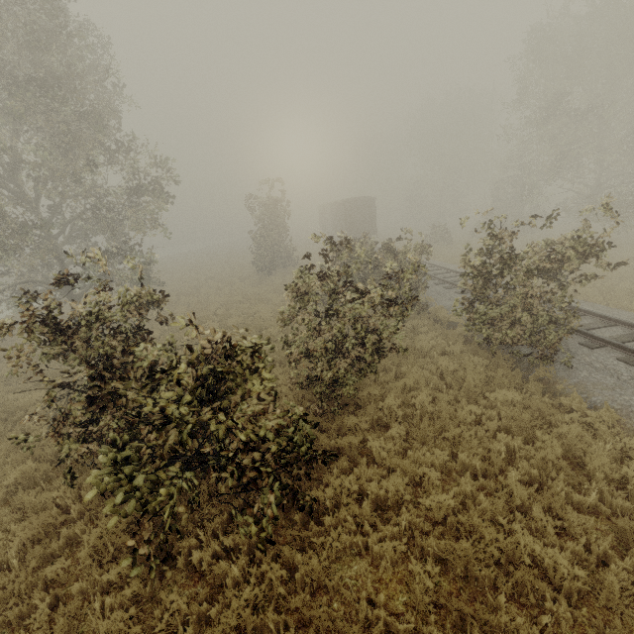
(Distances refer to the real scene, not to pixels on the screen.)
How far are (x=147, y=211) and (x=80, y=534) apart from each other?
13.7m

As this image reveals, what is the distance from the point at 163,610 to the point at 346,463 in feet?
11.6

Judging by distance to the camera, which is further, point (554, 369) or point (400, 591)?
point (554, 369)

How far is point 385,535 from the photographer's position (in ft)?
16.6

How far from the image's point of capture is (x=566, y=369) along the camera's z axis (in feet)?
26.9

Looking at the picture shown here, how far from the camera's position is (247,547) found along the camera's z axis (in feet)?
16.4

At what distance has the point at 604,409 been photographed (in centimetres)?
655

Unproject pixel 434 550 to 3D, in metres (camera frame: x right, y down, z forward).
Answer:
(1.74, 3.47, 4.71)

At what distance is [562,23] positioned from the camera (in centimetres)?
2292

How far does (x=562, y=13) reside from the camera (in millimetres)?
21719

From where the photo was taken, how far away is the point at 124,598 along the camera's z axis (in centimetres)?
449

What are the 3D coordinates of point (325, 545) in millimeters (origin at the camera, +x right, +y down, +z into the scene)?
(127, 3455, 4797)

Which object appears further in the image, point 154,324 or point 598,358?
point 154,324

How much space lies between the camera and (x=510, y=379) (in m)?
7.97

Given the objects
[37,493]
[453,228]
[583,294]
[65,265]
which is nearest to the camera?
[37,493]

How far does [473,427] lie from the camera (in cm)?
709

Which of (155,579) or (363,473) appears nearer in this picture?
(155,579)

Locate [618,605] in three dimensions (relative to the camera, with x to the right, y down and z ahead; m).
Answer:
(3.70, 3.54, 3.88)

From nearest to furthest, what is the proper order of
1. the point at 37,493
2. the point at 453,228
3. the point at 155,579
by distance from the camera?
the point at 155,579 < the point at 37,493 < the point at 453,228

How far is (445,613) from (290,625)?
6.60 ft
